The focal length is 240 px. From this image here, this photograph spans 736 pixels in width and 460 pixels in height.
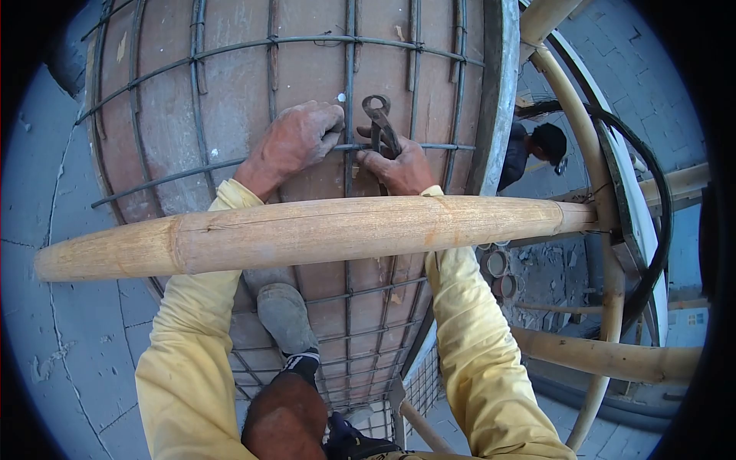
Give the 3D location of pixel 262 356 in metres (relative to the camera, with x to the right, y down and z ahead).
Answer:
(-0.282, 0.341, 0.595)

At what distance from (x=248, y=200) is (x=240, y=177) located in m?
0.034

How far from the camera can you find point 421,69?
293 millimetres

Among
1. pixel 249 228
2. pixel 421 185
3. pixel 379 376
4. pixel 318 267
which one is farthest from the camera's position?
pixel 379 376

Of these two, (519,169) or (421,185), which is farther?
(519,169)

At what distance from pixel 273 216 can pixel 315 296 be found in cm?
37.7

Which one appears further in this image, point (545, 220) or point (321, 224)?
point (545, 220)

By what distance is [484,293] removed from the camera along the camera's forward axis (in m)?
0.258

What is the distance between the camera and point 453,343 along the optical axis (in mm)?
269

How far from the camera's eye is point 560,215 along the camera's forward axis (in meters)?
0.239

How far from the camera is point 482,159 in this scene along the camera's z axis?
1.209ft

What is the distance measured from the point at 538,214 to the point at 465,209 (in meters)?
0.123

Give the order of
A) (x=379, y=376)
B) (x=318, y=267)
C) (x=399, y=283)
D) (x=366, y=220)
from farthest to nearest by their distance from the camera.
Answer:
(x=379, y=376) > (x=399, y=283) > (x=318, y=267) > (x=366, y=220)

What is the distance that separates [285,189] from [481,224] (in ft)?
0.938

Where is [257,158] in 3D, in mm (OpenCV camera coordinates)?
(-115, -95, 240)

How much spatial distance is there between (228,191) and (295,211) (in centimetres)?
12.5

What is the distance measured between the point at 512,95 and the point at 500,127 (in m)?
0.066

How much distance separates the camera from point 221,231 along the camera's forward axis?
0.469 ft

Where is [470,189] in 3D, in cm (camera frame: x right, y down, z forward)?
(22.4, -10.2, 42.3)

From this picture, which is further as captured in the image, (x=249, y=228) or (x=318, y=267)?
(x=318, y=267)

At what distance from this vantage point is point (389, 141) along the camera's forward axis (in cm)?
28.3

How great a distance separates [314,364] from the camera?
0.452 meters

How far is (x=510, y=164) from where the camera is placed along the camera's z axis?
98.2 cm
